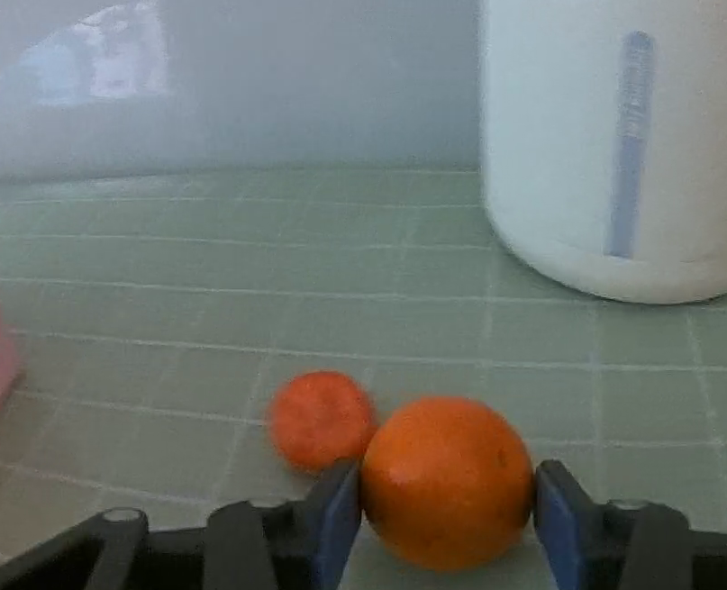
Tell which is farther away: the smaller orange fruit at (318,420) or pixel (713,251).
pixel (713,251)
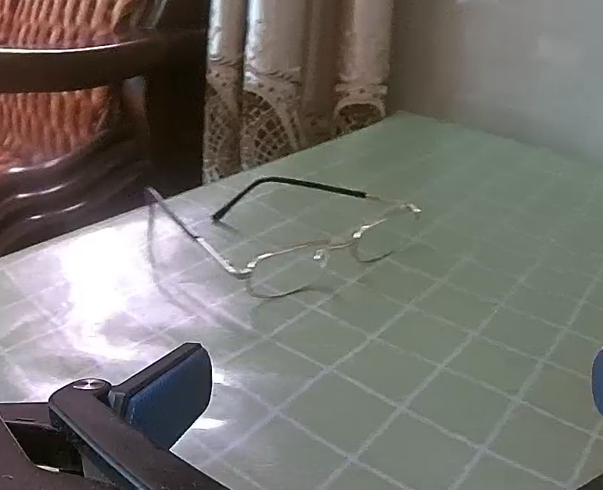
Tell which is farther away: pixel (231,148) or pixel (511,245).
pixel (231,148)
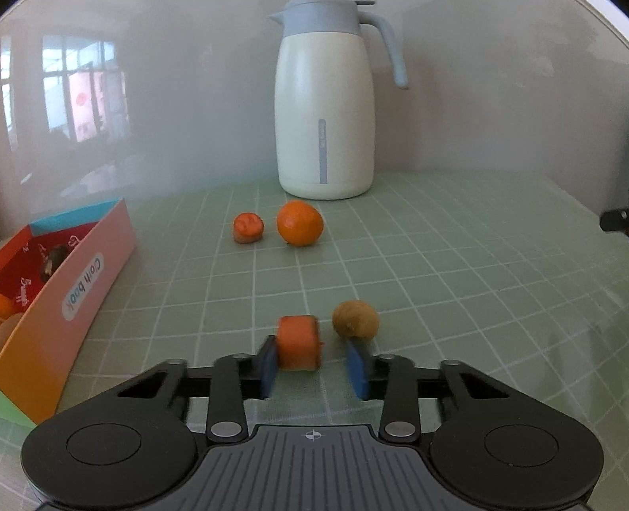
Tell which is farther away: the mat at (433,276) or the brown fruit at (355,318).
mat
